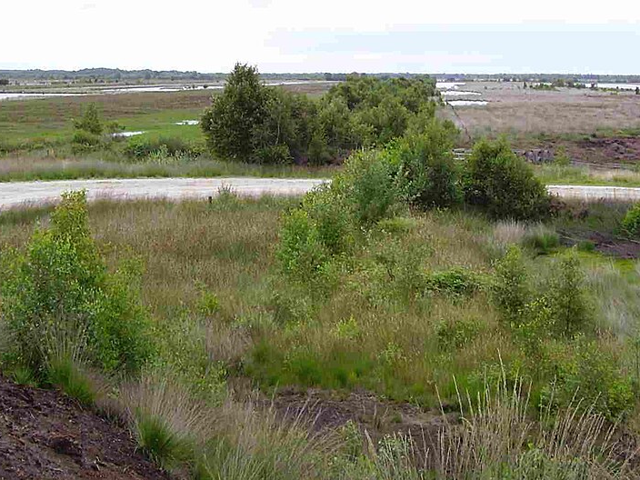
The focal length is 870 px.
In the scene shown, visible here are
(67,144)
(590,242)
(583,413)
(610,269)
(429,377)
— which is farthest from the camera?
(67,144)

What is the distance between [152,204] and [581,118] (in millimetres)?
55190

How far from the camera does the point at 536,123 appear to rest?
208ft

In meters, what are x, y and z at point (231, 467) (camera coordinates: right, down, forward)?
(-0.64, 1.64, 6.27)

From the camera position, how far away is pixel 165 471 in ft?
21.5

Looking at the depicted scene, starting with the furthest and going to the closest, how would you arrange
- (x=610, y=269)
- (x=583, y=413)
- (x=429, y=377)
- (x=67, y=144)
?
1. (x=67, y=144)
2. (x=610, y=269)
3. (x=429, y=377)
4. (x=583, y=413)

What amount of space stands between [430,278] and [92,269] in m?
6.92

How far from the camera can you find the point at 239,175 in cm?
2730

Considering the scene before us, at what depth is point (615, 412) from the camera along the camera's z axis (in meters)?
8.80

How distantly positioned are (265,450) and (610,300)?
8.75m

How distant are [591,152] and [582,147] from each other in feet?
7.28

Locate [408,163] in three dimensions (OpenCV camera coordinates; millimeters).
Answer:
(2246, -1949, 22188)

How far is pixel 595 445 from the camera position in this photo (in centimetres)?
836

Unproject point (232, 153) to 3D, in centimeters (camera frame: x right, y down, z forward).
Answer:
(-299, -295, 2961)

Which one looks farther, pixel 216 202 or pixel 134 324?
pixel 216 202

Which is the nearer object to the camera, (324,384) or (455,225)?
(324,384)

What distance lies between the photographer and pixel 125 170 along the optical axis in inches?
1070

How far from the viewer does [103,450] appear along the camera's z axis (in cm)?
654

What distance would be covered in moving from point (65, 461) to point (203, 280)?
8421 mm

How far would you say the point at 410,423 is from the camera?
920 centimetres

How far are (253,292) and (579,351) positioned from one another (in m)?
5.56

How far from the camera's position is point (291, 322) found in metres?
11.9

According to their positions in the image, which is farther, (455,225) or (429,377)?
(455,225)
